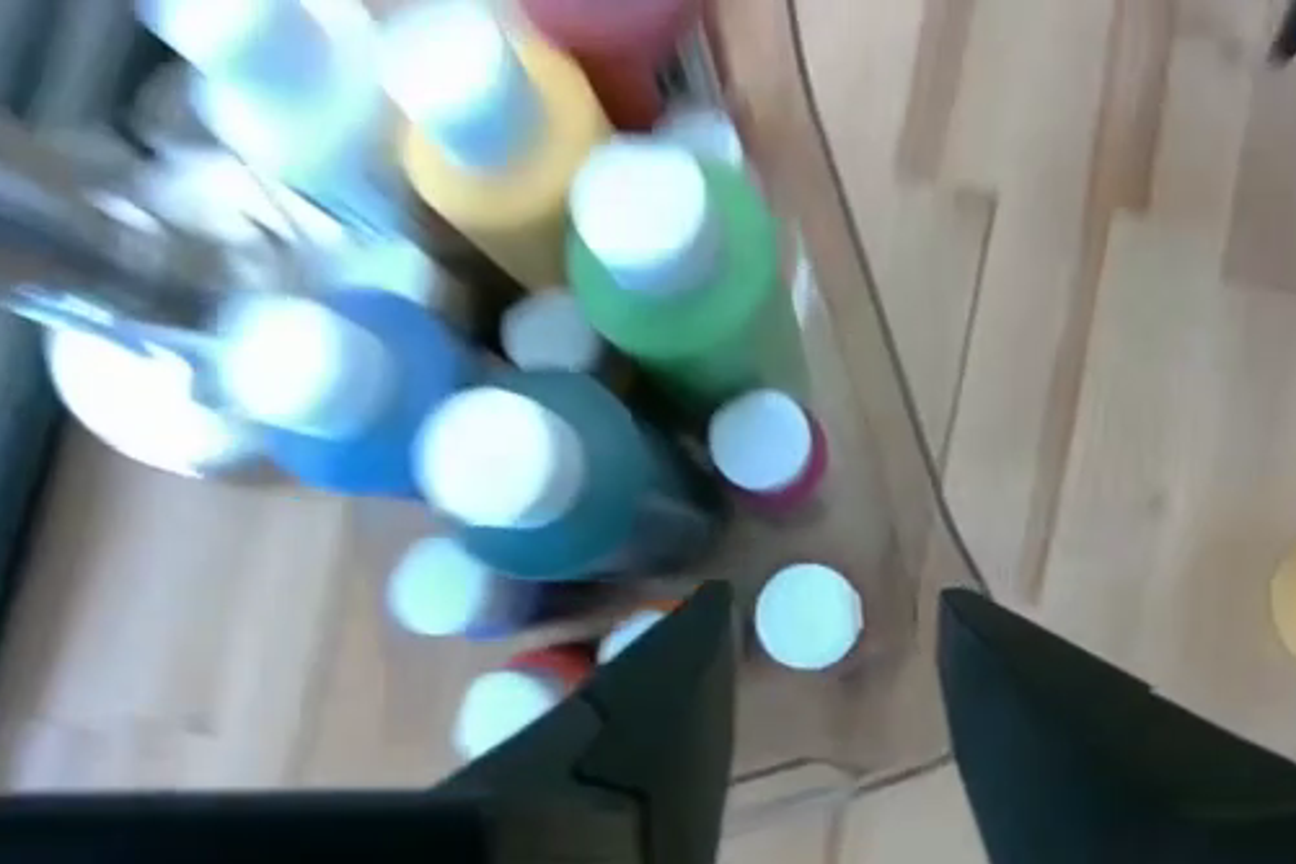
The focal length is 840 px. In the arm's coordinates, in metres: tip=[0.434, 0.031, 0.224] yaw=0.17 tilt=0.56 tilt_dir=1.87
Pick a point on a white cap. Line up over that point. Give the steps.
White cap: at (810, 609)
Where the gripper would land: (836, 636)
Error right in the image ≈ -0.006 m
Error up in the image ≈ 0.007 m
Image right, in the arm's axes = (cos(yaw), sin(yaw)) = (cos(0.17), sin(0.17)) = (0.986, 0.169)
Image up, in the arm's axes = (-sin(yaw), cos(yaw)) = (-0.169, 0.986)
Move = error right × image right + error up × image up = -0.006 × (0.986, 0.169) + 0.007 × (-0.169, 0.986) = (-0.007, 0.006) m
New position = tip + move = (0.434, 0.031) + (-0.007, 0.006) = (0.427, 0.037) m
Length of the move = √((-0.007)² + 0.006²) = 0.009 m
Lined up before moving (within 0.02 m)? 0.009 < 0.02, so yes
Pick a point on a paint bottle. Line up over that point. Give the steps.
Paint bottle: at (679, 285)
Where the gripper would land: (836, 636)
Error right in the image ≈ -0.033 m
Error up in the image ≈ 0.075 m
Image right, in the arm's axes = (cos(yaw), sin(yaw)) = (cos(0.17), sin(0.17)) = (0.986, 0.169)
Image up, in the arm's axes = (-sin(yaw), cos(yaw)) = (-0.169, 0.986)
Move = error right × image right + error up × image up = -0.033 × (0.986, 0.169) + 0.075 × (-0.169, 0.986) = (-0.045, 0.068) m
New position = tip + move = (0.434, 0.031) + (-0.045, 0.068) = (0.389, 0.099) m
Length of the move = √((-0.045)² + 0.068²) = 0.082 m
Lined up before moving (within 0.02 m)? 0.082 ≥ 0.02, so no
